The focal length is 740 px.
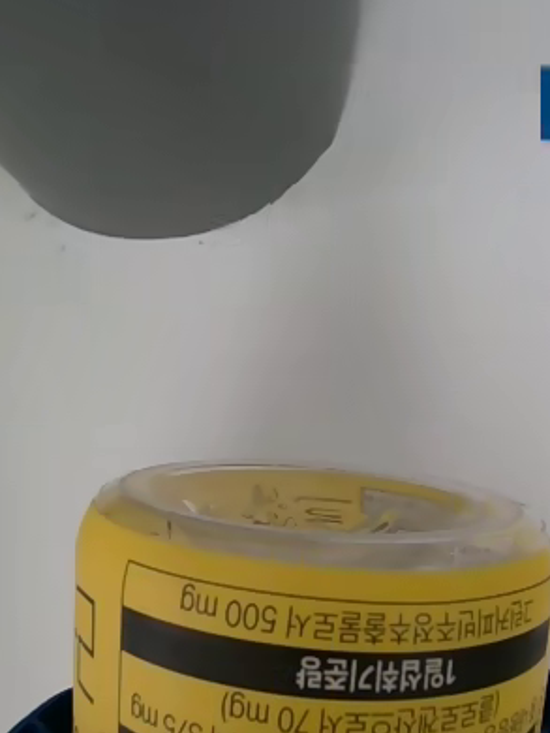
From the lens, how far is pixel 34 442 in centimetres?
27.6

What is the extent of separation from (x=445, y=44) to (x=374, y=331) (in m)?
0.139

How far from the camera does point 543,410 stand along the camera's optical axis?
0.264 metres

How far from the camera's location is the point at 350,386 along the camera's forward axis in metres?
0.273

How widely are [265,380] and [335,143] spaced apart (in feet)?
0.353

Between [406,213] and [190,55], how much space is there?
0.116 meters

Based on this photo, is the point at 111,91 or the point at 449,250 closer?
the point at 111,91

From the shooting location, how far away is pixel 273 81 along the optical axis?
0.803 feet

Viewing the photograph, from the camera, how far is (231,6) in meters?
0.206

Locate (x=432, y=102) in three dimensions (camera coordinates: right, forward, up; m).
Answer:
(0.066, 0.317, 0.110)

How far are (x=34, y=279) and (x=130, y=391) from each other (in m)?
0.065

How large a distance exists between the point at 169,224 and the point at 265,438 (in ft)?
0.304

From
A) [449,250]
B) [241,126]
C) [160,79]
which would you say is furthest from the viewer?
[449,250]

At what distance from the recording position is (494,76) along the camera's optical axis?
0.319 meters

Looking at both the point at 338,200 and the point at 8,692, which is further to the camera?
the point at 338,200

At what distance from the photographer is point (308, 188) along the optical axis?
30.6 cm

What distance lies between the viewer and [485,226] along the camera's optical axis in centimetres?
29.3

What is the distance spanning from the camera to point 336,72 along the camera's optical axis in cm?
28.5

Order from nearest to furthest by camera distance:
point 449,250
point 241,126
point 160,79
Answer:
point 160,79 < point 241,126 < point 449,250

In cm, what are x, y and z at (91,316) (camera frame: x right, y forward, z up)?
(-7.2, 29.3, 1.9)

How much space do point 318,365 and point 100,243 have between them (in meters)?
0.104

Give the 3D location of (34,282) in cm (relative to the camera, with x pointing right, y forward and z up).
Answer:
(-9.6, 30.1, 3.3)

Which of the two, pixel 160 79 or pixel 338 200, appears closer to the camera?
pixel 160 79
